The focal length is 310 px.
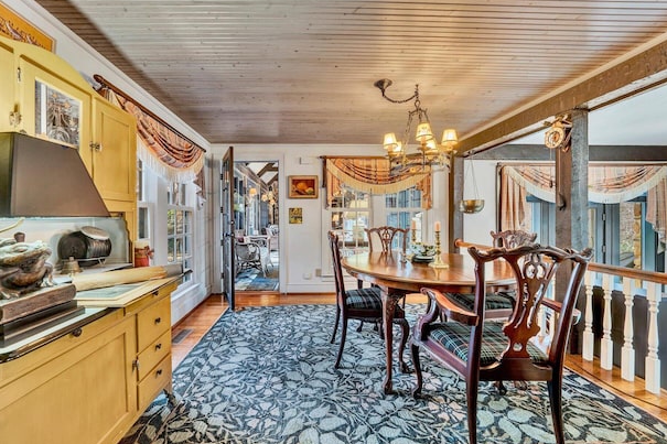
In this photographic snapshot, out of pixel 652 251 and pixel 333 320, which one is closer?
pixel 333 320

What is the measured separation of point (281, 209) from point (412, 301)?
240cm

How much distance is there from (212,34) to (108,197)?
1173mm

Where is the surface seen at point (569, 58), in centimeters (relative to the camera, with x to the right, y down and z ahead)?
(172, -119, 233)

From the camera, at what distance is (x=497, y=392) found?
210 centimetres

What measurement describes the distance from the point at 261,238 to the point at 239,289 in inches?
121

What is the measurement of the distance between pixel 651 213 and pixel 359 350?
561 centimetres

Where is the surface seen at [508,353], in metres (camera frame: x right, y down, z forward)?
(0.84, 0.63, 1.51)

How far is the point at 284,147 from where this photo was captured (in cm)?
484

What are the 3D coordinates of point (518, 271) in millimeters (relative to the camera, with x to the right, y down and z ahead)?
(811, 218, 1381)

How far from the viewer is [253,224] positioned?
1020 cm

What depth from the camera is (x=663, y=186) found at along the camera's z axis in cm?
507

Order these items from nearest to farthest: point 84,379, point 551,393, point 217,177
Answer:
point 84,379 < point 551,393 < point 217,177

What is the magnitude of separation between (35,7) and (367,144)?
3914 millimetres

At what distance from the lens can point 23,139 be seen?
1.05 meters

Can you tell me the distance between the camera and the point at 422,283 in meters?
1.87

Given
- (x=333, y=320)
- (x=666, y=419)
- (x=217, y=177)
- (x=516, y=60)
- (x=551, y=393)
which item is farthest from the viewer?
(x=217, y=177)

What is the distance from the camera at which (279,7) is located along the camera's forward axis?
1687 millimetres

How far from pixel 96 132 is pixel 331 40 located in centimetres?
149

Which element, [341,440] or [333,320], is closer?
[341,440]

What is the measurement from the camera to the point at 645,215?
533 cm

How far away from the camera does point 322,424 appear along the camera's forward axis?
1.78m
